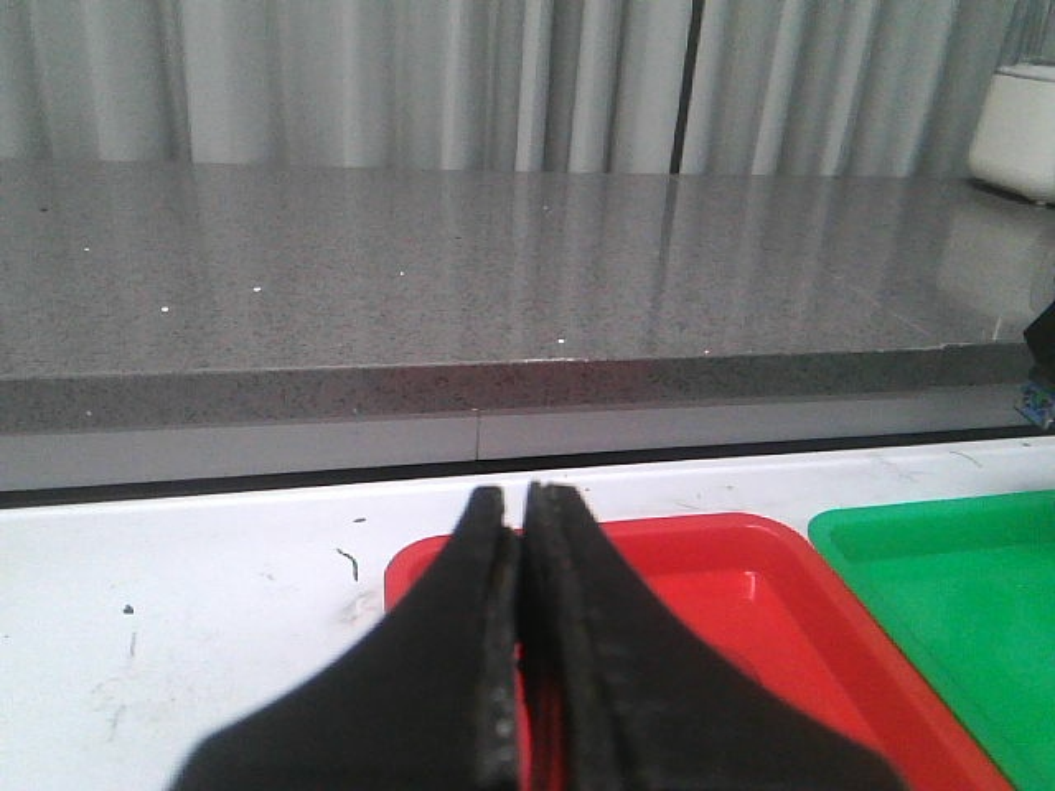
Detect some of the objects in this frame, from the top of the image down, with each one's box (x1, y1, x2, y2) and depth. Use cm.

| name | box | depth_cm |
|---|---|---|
| green plastic tray | [809, 491, 1055, 791] | 51.8 |
| red plastic tray | [386, 514, 1012, 791] | 51.3 |

